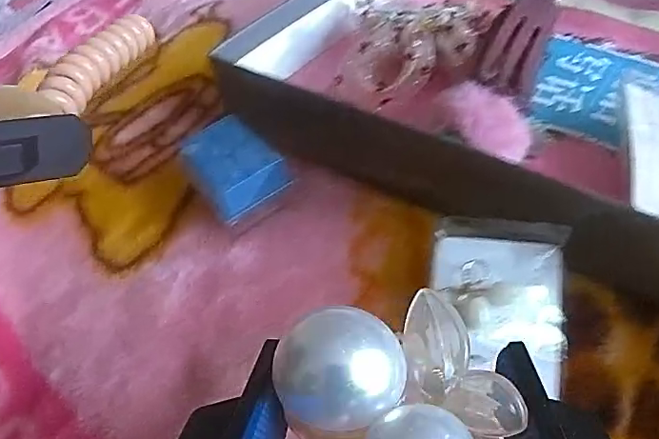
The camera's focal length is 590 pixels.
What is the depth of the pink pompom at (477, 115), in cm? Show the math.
Actual span ≈ 3.8 cm
Endpoints: (439, 96), (530, 142)
Span in pixels = √((530 - 439)² + (142 - 96)²) = 102 px
Depth = focal length · actual span / span in pixels = 590 · 3.8 / 102 = 22.0 cm
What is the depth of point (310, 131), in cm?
23.7
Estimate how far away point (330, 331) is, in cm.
9.7
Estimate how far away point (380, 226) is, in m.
0.221
